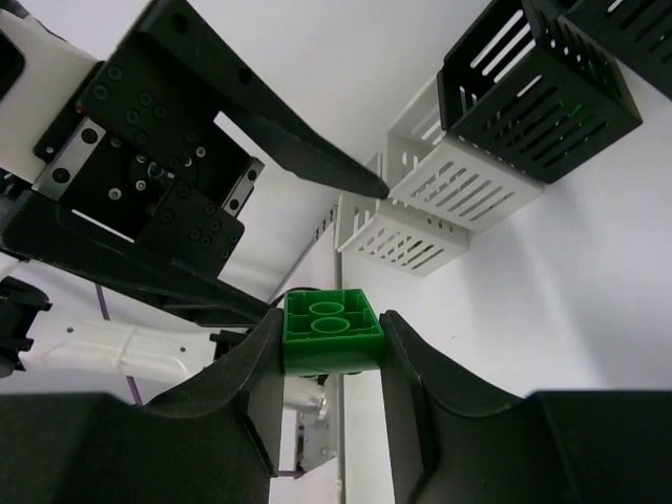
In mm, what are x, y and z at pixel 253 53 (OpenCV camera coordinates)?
(-124, -280, 563)

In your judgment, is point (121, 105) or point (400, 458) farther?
point (121, 105)

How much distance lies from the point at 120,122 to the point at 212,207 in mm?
56

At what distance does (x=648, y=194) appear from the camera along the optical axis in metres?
0.257

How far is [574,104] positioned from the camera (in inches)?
10.36

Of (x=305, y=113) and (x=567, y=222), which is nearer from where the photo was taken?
(x=567, y=222)

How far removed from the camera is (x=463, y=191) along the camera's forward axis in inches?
13.37

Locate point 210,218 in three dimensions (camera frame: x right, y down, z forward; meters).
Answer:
(-0.069, -0.020, 0.214)

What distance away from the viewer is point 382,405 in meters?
0.444

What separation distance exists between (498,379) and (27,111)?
32.7cm

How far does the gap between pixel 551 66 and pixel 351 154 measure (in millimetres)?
466

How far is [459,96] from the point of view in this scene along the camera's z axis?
0.320 m

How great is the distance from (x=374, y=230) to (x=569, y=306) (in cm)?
16.9

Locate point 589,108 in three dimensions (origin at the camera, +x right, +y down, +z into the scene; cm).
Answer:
(16.0, -9.6, 26.5)

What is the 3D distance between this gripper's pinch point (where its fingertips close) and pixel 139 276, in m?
0.082

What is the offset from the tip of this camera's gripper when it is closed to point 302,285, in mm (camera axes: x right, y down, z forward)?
(-74, 31, 627)

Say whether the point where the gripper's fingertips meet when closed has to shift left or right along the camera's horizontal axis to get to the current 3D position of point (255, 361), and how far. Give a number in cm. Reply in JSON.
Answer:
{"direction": "left", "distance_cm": 1.7}

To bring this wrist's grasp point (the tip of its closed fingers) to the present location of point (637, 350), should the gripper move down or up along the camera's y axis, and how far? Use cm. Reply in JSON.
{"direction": "down", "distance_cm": 3.2}

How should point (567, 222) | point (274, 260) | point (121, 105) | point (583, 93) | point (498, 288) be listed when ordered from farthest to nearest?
point (274, 260)
point (498, 288)
point (567, 222)
point (583, 93)
point (121, 105)

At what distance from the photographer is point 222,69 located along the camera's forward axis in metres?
0.178

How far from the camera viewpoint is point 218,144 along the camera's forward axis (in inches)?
8.62

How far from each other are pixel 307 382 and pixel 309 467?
4.21 inches

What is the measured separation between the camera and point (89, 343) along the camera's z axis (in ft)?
1.453

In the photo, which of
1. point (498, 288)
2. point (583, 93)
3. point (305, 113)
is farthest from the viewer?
point (305, 113)

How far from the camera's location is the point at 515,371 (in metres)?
0.307

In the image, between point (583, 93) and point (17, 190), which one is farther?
point (583, 93)

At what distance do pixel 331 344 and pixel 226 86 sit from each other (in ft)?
0.406
